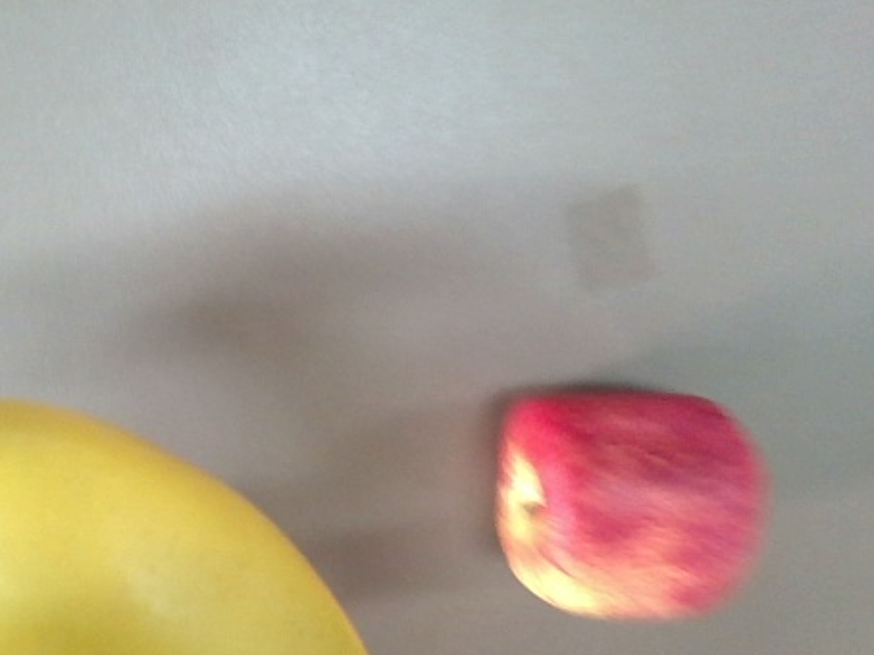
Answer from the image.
Turn this picture upside down. Is the banana then on the right or left of the apple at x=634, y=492?
[A] right [B] left
A

Could the gripper sweep through the whole right half of the photo and hit the apple?
[A] yes [B] no
A

With the gripper at the image centre, which of its sides is less likely to bump the banana, left or right?
[A] right [B] left
A

A helper must lay a rope straight from the camera to one object. Which requires the shortest rope, the banana or the apple?
[A] the apple [B] the banana
B

